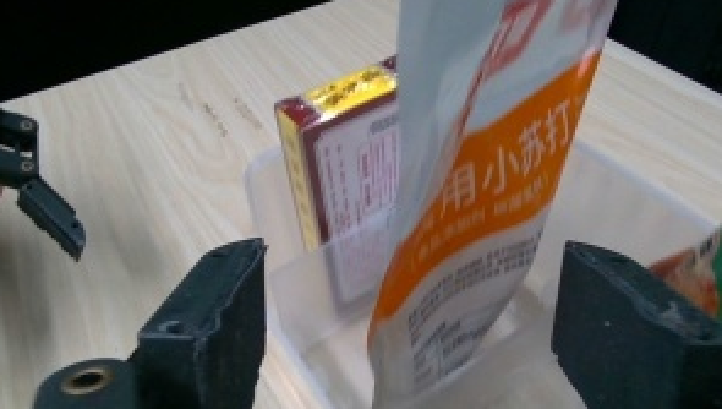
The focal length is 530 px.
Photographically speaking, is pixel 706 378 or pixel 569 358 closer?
pixel 706 378

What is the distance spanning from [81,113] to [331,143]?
33.2cm

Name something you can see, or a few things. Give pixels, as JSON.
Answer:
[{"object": "clear plastic bin", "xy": [331, 348]}]

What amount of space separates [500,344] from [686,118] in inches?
11.55

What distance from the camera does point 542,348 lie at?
9.13 inches

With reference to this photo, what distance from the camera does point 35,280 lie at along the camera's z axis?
1.035 ft

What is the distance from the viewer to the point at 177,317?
0.070 meters

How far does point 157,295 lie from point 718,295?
10.55 inches

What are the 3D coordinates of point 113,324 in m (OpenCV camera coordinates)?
(-0.136, 0.066, 0.289)

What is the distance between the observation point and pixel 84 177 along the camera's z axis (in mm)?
385

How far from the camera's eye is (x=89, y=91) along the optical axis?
1.543ft

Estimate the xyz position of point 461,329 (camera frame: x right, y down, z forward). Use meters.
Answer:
(0.033, 0.041, 0.173)

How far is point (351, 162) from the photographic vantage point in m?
0.215

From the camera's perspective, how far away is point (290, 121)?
0.199 metres

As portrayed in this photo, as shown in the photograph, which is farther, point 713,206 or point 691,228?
point 713,206

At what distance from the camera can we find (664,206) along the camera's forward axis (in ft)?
0.667

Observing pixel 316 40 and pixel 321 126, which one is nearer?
pixel 321 126

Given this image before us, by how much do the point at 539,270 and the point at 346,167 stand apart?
0.133 metres
